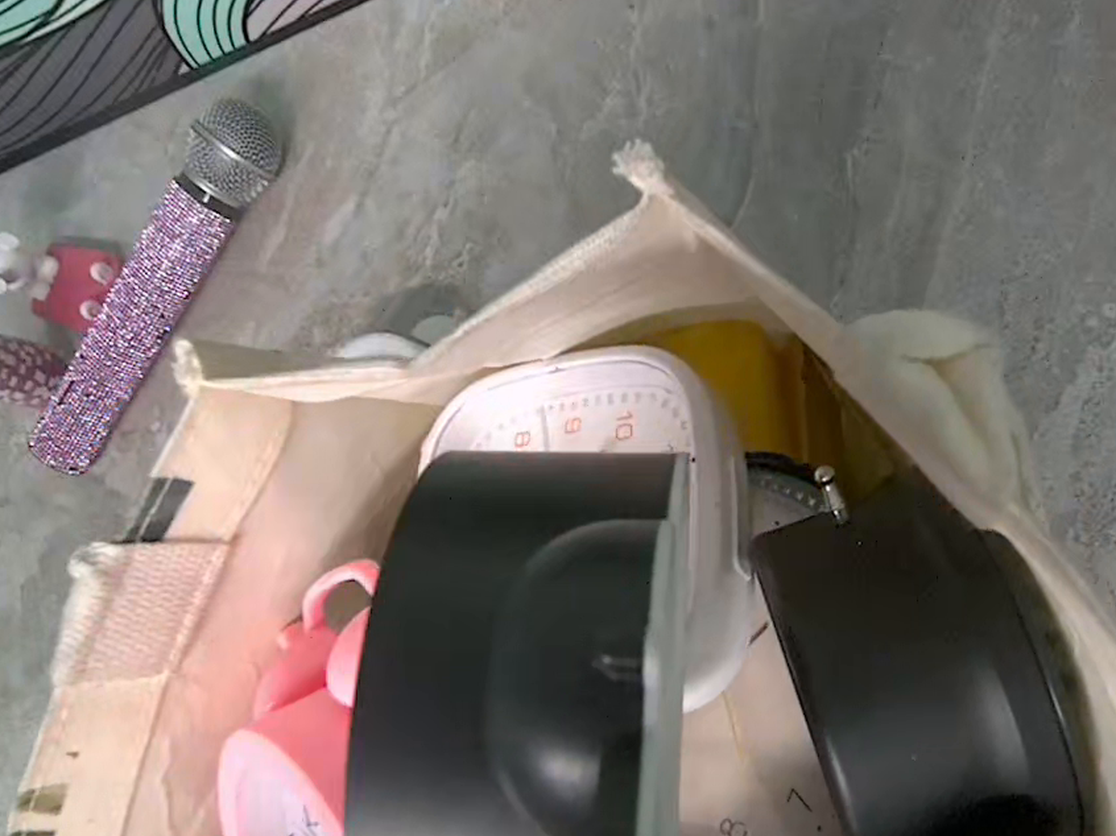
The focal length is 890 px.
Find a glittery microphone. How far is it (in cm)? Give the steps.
Location: (238, 157)
Endpoints: (67, 471), (255, 109)
Apparent size = √((255 - 67)² + (471 - 109)²) = 408 px
Actual size ≈ 24.7 cm
Distance = focal length × actual size / apparent size = 890 × 24.7 / 408 = 53.9 cm
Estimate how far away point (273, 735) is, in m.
0.22
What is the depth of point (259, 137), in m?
0.52
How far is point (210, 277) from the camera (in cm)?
55.3
